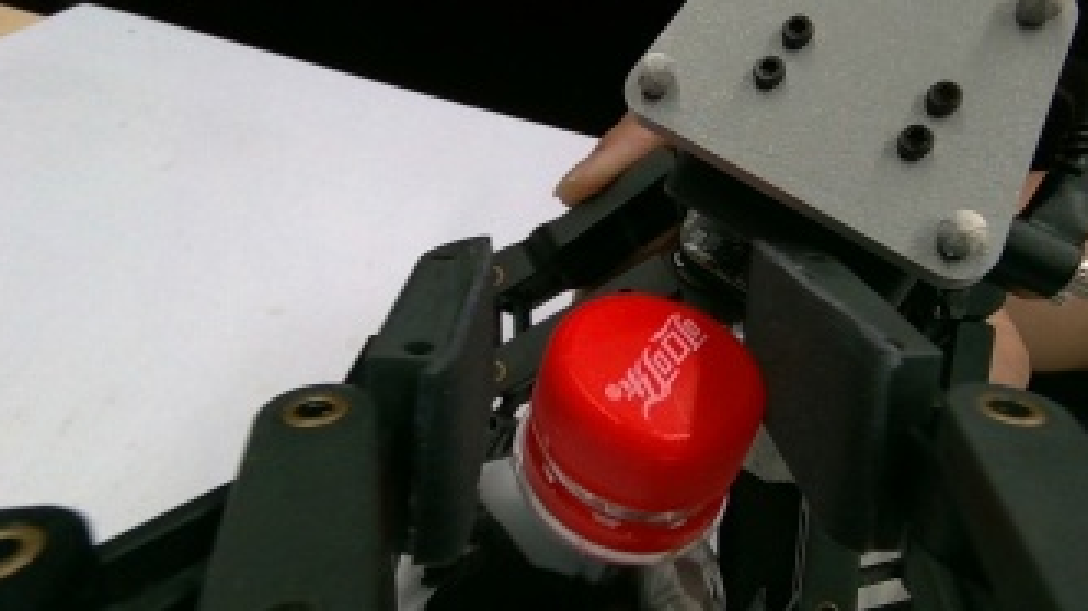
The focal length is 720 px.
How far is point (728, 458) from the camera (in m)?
0.090
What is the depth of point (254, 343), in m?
0.331
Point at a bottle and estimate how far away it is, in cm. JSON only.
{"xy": [583, 592], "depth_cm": 13.7}
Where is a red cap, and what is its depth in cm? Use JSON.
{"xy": [639, 428], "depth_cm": 9.5}
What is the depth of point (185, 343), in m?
0.322
